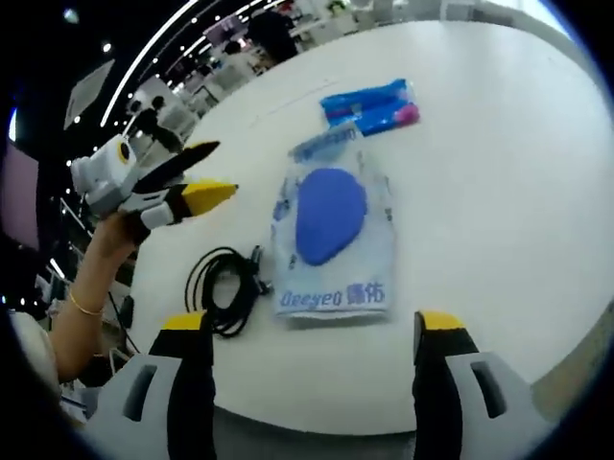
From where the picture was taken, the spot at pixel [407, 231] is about 16.4 cm away.
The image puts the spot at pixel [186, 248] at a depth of 32.4 cm.
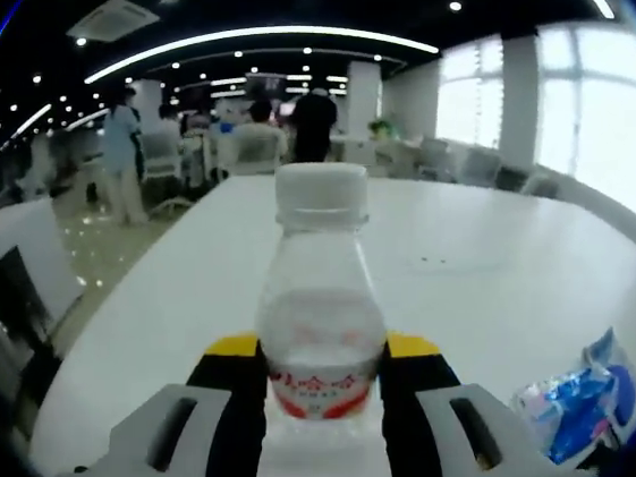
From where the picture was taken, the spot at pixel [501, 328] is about 21.4 cm away.
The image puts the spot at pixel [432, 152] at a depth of 253.4 cm.
